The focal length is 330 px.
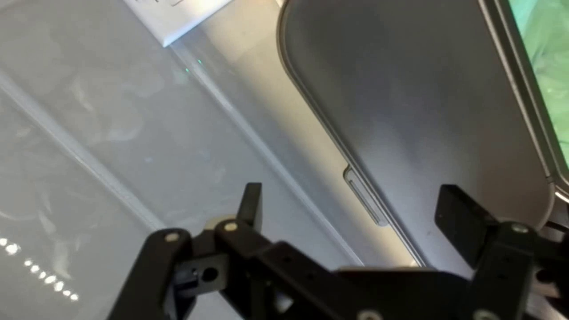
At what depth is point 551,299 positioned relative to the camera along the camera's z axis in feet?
0.37

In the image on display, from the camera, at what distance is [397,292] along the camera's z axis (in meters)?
0.09

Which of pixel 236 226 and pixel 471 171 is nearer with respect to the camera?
pixel 236 226

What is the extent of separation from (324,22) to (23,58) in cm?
19.6

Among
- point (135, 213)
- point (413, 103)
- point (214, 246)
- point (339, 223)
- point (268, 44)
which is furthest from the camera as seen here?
point (339, 223)

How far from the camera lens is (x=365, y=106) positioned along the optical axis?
0.595 ft

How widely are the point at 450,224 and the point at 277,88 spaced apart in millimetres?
195

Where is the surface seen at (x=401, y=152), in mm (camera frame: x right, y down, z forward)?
(69, -5, 196)

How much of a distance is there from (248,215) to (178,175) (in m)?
0.15

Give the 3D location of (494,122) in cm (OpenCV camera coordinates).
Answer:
(13.1, -2.5, 20.6)

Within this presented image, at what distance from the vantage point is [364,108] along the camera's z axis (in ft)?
0.60

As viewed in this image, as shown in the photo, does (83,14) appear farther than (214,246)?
Yes

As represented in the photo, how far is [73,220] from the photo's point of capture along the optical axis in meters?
0.23

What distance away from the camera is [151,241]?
0.10 meters

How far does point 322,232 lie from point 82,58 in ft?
0.79

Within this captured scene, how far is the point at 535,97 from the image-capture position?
209 millimetres

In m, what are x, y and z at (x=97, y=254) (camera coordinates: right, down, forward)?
(-0.134, 0.066, 0.232)

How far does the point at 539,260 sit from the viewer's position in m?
0.11

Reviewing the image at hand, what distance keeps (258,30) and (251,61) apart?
29 mm

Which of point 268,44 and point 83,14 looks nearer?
point 83,14

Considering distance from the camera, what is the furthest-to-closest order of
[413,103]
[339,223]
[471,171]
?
[339,223], [471,171], [413,103]

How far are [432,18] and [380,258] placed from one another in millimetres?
250

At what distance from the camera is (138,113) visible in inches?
9.49
